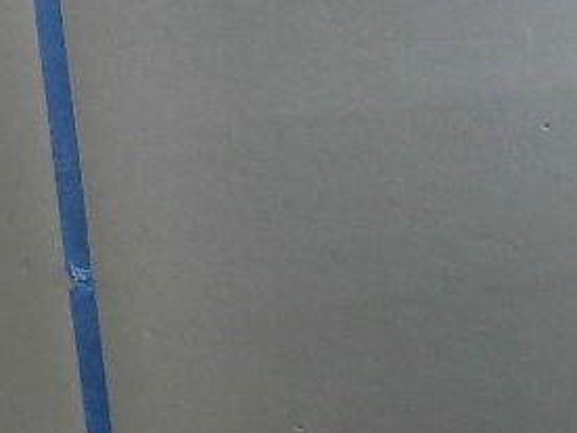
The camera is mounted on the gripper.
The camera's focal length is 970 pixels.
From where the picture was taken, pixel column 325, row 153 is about 38.7 centimetres away.
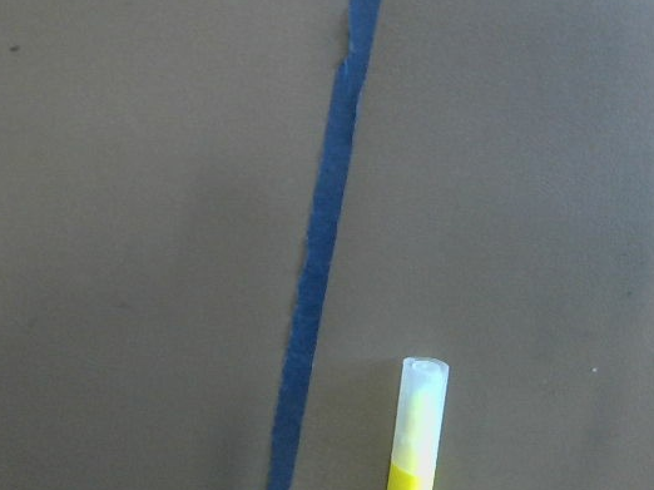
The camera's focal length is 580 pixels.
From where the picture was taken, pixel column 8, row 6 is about 19.0 centimetres away.
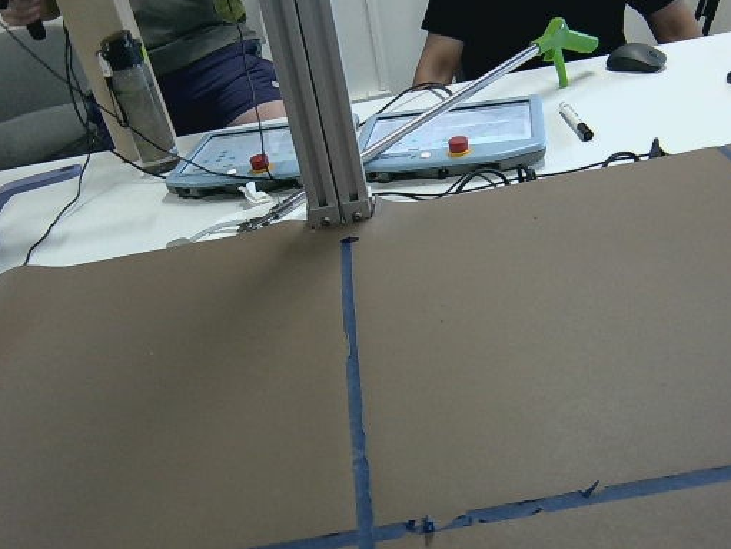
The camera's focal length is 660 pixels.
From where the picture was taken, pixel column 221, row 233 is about 94.0 centimetres away.
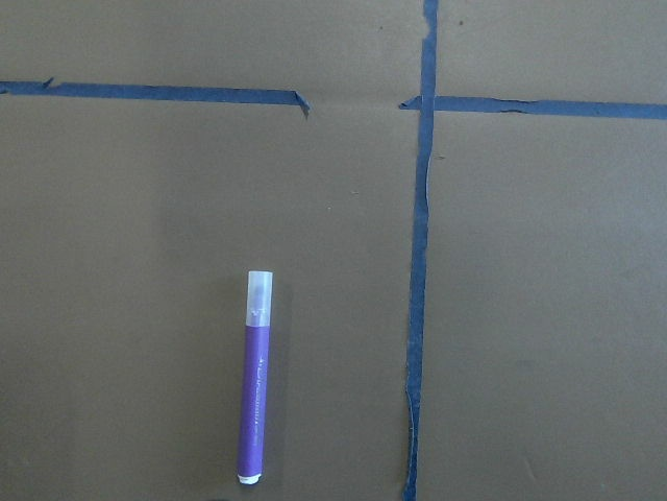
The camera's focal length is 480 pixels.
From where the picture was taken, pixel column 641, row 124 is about 32.3 centimetres away.
